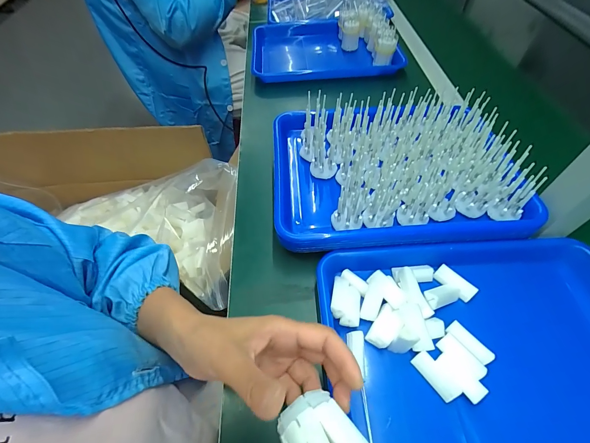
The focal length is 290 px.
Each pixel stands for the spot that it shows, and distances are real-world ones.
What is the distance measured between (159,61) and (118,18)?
0.467 feet

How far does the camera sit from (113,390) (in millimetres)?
209

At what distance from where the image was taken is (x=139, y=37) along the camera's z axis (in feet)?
2.92

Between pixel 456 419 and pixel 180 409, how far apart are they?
0.26m

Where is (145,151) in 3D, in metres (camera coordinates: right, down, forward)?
(-0.358, -0.168, 0.700)

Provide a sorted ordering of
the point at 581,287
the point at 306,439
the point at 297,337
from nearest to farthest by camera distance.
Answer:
the point at 306,439 < the point at 297,337 < the point at 581,287

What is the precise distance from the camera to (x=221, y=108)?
1059 millimetres

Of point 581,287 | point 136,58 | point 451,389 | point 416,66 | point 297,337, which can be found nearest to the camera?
point 297,337

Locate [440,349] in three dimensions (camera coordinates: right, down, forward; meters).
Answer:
(0.151, 0.133, 0.303)

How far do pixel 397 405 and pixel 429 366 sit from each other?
5.0 centimetres

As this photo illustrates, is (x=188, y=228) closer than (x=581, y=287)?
No

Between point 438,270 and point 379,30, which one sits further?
point 379,30

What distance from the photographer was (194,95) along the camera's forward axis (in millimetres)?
1013

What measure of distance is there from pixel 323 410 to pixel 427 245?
0.24 meters

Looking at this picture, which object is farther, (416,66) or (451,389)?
(416,66)

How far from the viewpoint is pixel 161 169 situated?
29.71 inches

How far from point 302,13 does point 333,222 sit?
0.70 meters

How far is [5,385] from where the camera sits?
156 millimetres

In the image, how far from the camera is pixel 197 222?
2.178ft

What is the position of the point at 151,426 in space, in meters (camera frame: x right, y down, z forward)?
(-0.113, 0.160, 0.229)

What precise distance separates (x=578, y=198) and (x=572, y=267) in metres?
0.09

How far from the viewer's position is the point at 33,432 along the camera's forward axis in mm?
167

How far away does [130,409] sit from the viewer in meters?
0.21
